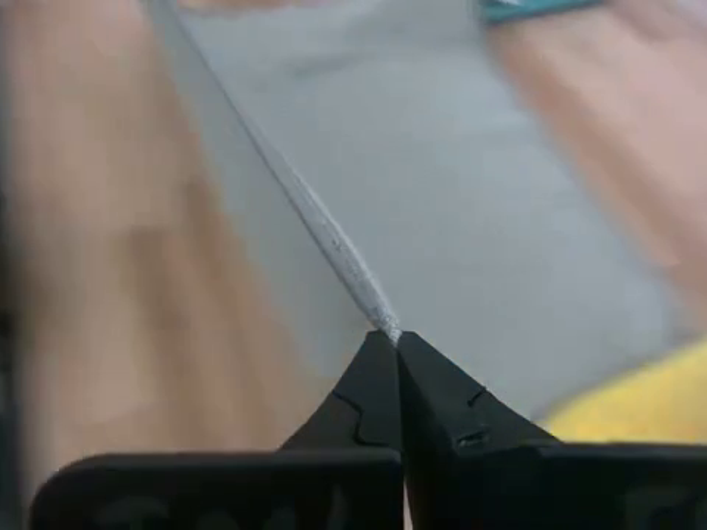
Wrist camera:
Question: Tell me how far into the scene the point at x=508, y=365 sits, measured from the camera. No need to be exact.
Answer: 0.25 m

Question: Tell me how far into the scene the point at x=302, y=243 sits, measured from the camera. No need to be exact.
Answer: 0.29 m

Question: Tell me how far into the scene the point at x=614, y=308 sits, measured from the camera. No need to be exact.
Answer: 0.27 m

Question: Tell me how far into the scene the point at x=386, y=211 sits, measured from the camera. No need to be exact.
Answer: 0.30 m

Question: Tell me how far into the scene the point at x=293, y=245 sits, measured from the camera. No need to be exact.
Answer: 0.29 m

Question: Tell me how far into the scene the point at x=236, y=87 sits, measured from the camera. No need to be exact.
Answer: 0.36 m

